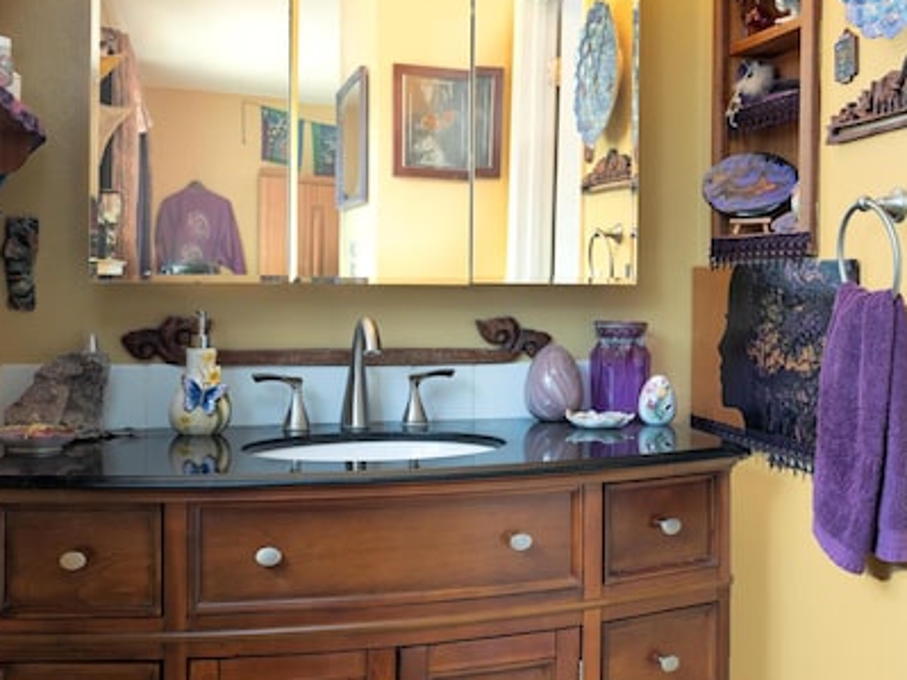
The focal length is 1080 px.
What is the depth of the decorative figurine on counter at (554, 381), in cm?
224.2
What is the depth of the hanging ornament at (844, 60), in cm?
184.8
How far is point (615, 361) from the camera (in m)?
2.279
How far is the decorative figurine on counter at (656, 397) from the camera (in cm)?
221.3
